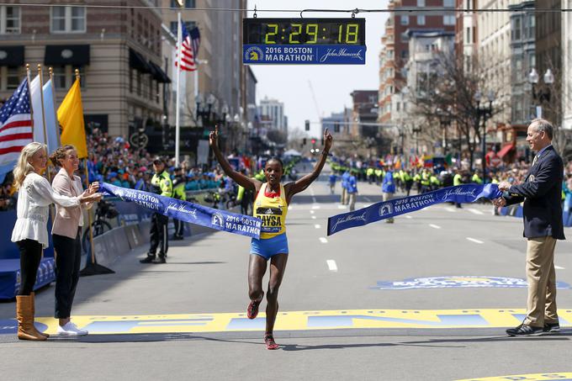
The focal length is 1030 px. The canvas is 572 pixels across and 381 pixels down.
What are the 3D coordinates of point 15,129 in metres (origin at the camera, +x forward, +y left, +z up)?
(16.08, 4.23, 0.96)

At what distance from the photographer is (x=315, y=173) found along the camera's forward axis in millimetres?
10391

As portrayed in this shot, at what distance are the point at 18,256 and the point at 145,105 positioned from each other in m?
51.5

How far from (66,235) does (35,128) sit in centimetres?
691

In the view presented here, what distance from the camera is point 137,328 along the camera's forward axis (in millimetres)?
11273

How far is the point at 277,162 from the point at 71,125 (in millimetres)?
8445

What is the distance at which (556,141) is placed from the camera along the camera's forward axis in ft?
181

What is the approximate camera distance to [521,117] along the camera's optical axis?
75500 millimetres

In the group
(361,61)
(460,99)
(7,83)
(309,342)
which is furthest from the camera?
(460,99)

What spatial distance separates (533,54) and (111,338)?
68.5 m

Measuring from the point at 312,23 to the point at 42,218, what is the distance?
9617 millimetres

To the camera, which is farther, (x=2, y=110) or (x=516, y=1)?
(x=516, y=1)

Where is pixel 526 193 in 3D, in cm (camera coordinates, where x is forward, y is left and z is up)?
(1028, -241, -3)

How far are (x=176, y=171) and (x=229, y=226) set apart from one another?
798 inches

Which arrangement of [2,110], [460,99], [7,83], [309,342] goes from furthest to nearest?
[460,99], [7,83], [2,110], [309,342]

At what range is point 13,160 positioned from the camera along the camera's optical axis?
16.3m

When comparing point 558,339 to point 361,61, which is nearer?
point 558,339

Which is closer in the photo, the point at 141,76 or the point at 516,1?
the point at 141,76

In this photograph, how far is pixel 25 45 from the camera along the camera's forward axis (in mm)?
57719

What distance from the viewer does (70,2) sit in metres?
57.6

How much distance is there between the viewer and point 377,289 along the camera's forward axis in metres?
14.9

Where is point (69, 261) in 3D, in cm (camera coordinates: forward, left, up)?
(1070, 226, -74)

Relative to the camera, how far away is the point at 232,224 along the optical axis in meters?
10.8
